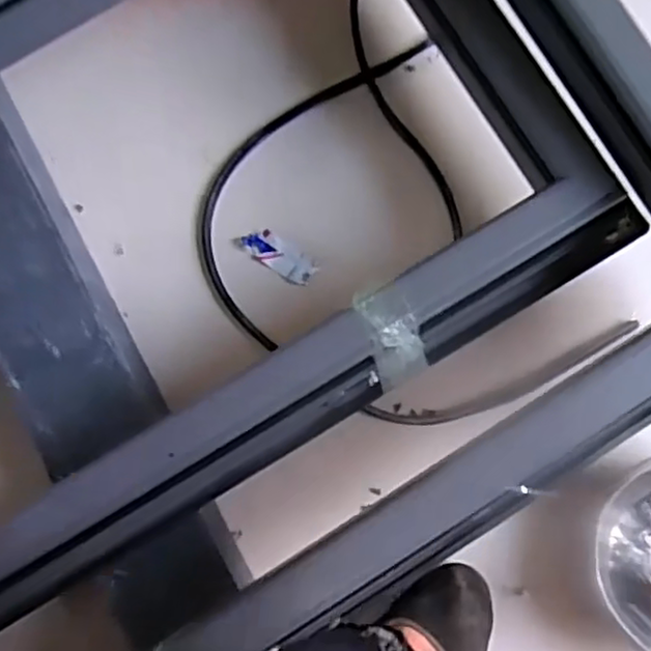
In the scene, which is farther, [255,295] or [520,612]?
[255,295]

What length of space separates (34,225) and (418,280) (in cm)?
35.2

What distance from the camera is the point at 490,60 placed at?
59.5 centimetres

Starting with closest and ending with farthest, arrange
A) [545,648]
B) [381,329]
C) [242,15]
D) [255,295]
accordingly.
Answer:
[381,329] → [545,648] → [255,295] → [242,15]

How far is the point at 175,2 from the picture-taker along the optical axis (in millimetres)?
800

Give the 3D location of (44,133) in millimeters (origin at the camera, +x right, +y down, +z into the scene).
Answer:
(-264, -180, 762)

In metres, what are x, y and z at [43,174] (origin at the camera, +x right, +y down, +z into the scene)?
(-0.258, -0.137, 0.736)

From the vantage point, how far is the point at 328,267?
2.325 feet

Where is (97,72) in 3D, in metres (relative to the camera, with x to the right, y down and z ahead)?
(-0.220, -0.247, 0.787)

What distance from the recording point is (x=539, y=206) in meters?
0.557

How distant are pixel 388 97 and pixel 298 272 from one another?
19.3 cm

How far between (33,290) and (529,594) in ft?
1.694

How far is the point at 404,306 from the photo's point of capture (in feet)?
1.801

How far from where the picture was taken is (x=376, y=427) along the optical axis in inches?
26.34

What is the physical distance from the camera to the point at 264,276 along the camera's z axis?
0.715 meters

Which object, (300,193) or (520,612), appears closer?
(520,612)

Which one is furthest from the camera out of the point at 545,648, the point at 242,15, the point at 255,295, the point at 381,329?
the point at 242,15

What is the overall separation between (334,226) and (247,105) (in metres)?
0.202

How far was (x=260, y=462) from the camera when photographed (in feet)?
2.004

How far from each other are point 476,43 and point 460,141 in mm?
122

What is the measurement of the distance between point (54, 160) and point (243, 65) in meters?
0.217

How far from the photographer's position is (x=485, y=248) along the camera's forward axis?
55.8 cm

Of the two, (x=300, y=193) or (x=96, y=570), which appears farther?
(x=300, y=193)
